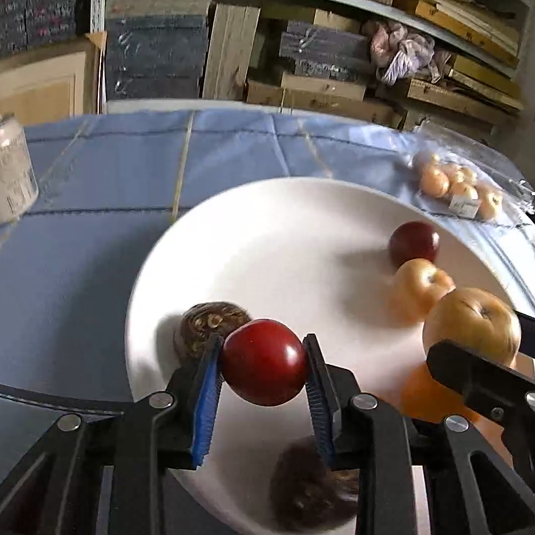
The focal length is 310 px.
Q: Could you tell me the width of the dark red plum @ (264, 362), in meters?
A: Something like 0.030 m.
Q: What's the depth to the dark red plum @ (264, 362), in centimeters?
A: It's 9.9 cm away.
